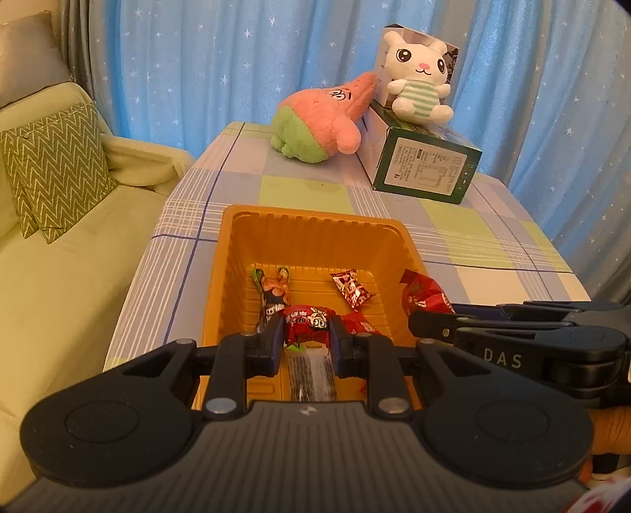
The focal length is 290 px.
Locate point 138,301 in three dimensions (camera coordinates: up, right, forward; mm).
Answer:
(-56, -183, 279)

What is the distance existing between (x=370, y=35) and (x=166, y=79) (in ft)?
2.416

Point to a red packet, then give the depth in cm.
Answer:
[308, 322], 14.5 cm

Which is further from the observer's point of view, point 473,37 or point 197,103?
point 197,103

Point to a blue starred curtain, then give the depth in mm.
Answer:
[205, 67], 813 mm

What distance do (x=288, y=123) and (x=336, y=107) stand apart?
0.096 metres

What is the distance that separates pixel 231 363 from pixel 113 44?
1318 mm

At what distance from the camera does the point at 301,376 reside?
236mm

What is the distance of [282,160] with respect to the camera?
553 mm

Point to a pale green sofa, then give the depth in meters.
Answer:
(67, 284), 0.613 meters

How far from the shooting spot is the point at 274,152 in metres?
0.573

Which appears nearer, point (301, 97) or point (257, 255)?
point (257, 255)

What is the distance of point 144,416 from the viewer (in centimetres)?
5.0

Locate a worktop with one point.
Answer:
(308, 190)

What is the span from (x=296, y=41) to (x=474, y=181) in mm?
623

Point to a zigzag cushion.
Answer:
[55,170]

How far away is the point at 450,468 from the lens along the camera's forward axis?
0.038 meters

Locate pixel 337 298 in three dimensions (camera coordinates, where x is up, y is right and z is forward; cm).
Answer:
(-5.6, 3.4, 33.3)

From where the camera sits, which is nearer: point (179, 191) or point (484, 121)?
point (179, 191)

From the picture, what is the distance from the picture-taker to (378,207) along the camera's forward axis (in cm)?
48.6

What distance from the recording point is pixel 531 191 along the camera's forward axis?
0.794 metres

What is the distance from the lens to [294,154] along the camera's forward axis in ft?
1.793
